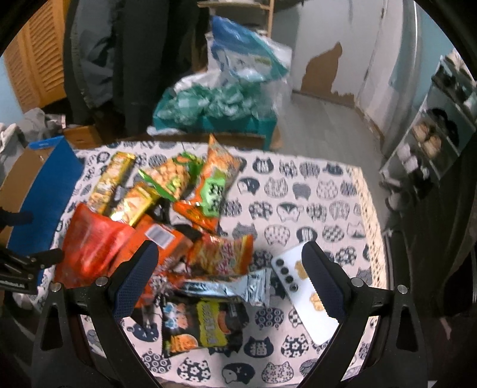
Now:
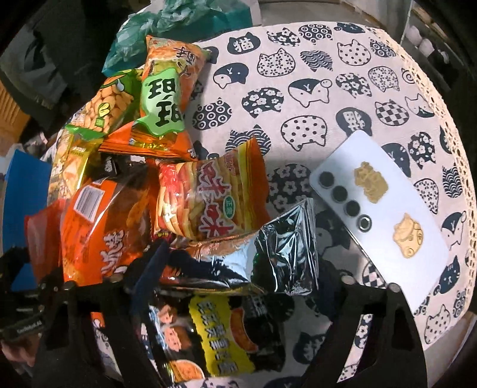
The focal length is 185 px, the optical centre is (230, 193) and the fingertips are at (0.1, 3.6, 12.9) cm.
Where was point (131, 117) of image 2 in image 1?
[189, 193]
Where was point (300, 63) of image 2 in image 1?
[290, 192]
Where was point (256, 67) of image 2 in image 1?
[264, 186]
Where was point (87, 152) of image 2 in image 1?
[150, 198]
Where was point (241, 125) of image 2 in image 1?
[244, 221]
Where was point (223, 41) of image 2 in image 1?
[251, 157]
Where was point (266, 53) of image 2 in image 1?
[273, 178]
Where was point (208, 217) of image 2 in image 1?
[222, 264]
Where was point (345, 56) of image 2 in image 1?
[320, 191]
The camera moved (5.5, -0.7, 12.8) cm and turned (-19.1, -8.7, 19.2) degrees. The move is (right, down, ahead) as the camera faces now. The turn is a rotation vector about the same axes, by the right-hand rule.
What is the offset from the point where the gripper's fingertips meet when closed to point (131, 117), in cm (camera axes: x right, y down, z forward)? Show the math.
Match in image 1: (189, 193)
Lens distortion: too large to triangulate
Estimated depth ≈ 14.1 cm
Right of the camera ≈ -9.1 cm
Down from the camera ≈ -6.9 cm
Offset = (right, down, depth) - fingertips = (-9.1, -6.9, 14.1) - (0.1, 3.6, 12.9) = (-9.2, -10.5, 1.2) cm
Between the fingers? no
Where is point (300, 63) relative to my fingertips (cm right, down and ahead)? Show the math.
Match in image 1: (290, 192)
Lens distortion: too large to triangulate
Estimated depth ≈ 15.1 cm
Right of the camera ≈ 7.4 cm
Down from the camera ≈ -13.8 cm
Offset = (right, down, depth) - fingertips = (7.4, -13.8, 15.1) - (0.1, 3.6, 12.9) = (7.3, -17.4, 2.2) cm
Between the fingers? no
